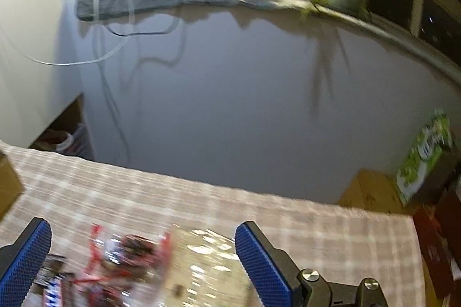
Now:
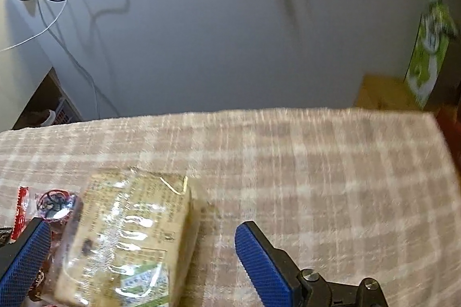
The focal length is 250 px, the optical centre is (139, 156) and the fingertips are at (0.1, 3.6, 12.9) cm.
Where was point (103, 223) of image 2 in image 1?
[195, 273]
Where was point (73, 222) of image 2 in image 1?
[164, 268]
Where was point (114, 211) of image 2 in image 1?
[203, 265]
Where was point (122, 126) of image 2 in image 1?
[184, 188]
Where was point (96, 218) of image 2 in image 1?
[188, 268]
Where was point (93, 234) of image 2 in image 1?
[186, 281]
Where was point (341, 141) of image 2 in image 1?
[346, 232]
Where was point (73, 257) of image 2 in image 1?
[168, 298]
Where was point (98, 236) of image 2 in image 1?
[190, 283]
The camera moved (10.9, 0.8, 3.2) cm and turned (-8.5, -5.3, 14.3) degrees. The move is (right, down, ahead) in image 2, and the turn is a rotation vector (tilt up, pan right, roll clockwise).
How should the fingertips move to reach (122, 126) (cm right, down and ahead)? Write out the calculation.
In image 1: (184, 188)
Lens distortion: small
With the camera's turn undone = (184, 188) rotated by (8.5, 5.3, -14.3) degrees = (210, 136)
Parallax in x = 210 − 122 = 88 px
Pixels from centre = 210 − 139 = 71 px
Depth = (focal length × move right − pixels from centre × move ahead) / parallax = (250 × 10.9 − 71 × 3.2) / 88 = (2725 − 227.2) / 88 = 2497.8 / 88 = 28.4 cm
Right of the camera = (x − centre x) × depth / focal length = (122 − 139) × 28.4 / 250 = -1.9 cm
Down from the camera = (y − centre y) × depth / focal length = (126 − 156) × 28.4 / 250 = -3.4 cm
Offset = (right, down, depth) − fingertips = (-1.9, -3.4, 28.4) − (0.1, 3.6, 12.9) = (-2.0, -7.0, 15.5) cm
Would closing now pinch that exact spot? no
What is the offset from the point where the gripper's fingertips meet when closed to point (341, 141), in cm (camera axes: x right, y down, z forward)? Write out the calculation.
In image 1: (346, 232)
Lens distortion: too large to triangulate
Depth ≈ 17.3 cm
Right of the camera ≈ 18.4 cm
Down from the camera ≈ -1.4 cm
Offset = (right, down, depth) − fingertips = (18.4, -1.4, 17.3) − (0.1, 3.6, 12.9) = (18.3, -5.0, 4.4) cm
Would closing now pinch that exact spot? no
